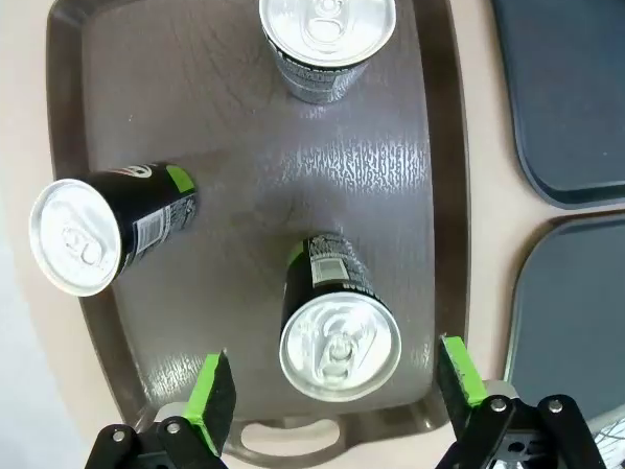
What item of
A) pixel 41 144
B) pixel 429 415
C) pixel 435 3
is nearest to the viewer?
pixel 435 3

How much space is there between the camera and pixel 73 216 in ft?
0.460

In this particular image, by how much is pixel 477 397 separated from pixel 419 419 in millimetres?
232

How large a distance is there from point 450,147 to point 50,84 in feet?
0.952

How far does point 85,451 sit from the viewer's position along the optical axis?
1.067ft

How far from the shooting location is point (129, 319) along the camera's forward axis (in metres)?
0.277

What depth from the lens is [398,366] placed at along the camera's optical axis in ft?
0.951

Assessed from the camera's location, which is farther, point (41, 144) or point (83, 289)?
point (41, 144)

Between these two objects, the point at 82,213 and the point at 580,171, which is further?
the point at 580,171

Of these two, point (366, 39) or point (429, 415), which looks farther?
point (429, 415)

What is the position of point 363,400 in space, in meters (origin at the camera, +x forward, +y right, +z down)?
(0.297, 0.043, 0.140)

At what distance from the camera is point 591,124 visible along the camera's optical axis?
25.0cm

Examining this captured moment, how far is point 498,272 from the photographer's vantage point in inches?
10.92

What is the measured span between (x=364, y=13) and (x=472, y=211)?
0.185m

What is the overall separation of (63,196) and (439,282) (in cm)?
24.9

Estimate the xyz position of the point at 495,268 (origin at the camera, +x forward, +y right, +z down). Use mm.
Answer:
(277, 146, 27)

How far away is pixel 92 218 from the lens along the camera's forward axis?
14.1cm

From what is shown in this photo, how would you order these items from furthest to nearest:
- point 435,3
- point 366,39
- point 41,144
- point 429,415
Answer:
point 429,415 → point 41,144 → point 435,3 → point 366,39

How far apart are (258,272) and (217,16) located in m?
0.186

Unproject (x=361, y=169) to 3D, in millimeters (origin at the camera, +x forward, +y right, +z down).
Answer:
(254, 33, -44)

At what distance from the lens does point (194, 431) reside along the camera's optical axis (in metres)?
0.090

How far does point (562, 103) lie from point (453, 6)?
0.385 feet

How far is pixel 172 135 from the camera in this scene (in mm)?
246
